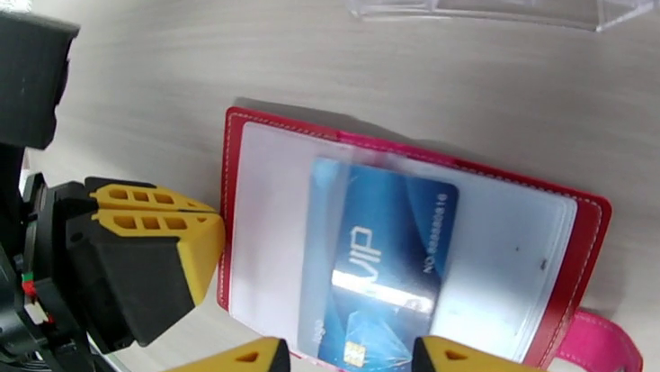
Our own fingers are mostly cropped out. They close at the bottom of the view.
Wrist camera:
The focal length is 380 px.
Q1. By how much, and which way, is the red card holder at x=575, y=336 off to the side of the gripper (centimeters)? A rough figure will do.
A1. Should be 8 cm right.

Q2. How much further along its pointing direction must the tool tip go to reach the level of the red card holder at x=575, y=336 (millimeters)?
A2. 10 mm ahead.

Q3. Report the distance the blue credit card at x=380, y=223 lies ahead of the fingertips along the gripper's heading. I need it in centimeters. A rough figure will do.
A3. 5 cm or so.

